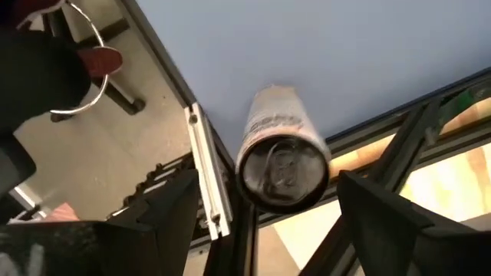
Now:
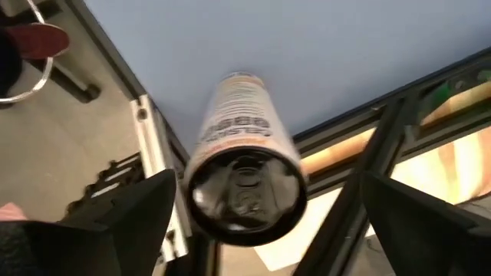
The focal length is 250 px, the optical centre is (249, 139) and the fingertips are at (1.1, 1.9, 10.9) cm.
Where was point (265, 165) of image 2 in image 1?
[297, 149]
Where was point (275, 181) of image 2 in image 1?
[305, 161]
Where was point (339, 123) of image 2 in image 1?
[364, 128]
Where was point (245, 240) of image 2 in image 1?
[280, 209]
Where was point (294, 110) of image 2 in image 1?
[324, 116]
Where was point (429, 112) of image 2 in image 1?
[450, 118]
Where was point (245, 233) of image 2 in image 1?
[280, 205]
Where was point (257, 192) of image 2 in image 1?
[291, 170]
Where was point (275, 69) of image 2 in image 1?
[306, 80]
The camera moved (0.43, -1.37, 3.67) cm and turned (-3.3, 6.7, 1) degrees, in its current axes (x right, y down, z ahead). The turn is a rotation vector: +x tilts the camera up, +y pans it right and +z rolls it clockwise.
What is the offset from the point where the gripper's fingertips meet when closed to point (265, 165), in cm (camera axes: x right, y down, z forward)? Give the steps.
In image 1: (297, 149)
Lens distortion: small
With the camera's turn undone = (297, 149) rotated by (3.3, -6.7, -1) degrees = (267, 134)
Shift in y = 134 - 165 = -31 px
Pixels from centre = 134 - 139 = -5 px
Depth = (focal length × move down - pixels from centre × move ahead) / shift = (250 × (-1.37) - (-5) × 3.67) / (-31) = (-342.5 - (-18.35)) / (-31) = -324.15 / (-31) = 10.5 cm
Right of the camera = (x - centre x) × depth / focal length = (265 - 249) × 10.5 / 250 = 0.7 cm
Down from the camera = (y - centre y) × depth / focal length = (165 - 139) × 10.5 / 250 = 1.1 cm
Offset = (right, down, depth) - fingertips = (0.7, 1.1, 10.5) - (1.1, 1.9, 10.9) = (-0.4, -0.8, -0.4) cm
If I closed now, would that point be between the fingertips? yes
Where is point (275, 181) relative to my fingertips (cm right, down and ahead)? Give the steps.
In image 1: (305, 161)
Lens distortion: small
With the camera's turn undone = (305, 161) rotated by (3.3, -6.7, -1) degrees = (275, 146)
Shift in y = 146 - 181 = -35 px
Pixels from centre = 146 - 139 = 7 px
Depth = (focal length × move down - pixels from centre × move ahead) / shift = (250 × (-1.37) - 7 × 3.67) / (-35) = (-342.5 - 25.69) / (-35) = -368.19 / (-35) = 10.5 cm
Right of the camera = (x - centre x) × depth / focal length = (275 - 249) × 10.5 / 250 = 1.1 cm
Down from the camera = (y - centre y) × depth / focal length = (181 - 139) × 10.5 / 250 = 1.8 cm
Offset = (right, down, depth) - fingertips = (1.1, 1.8, 10.5) - (1.1, 1.9, 10.9) = (0.0, -0.1, -0.4) cm
If I closed now, would that point be between the fingertips? yes
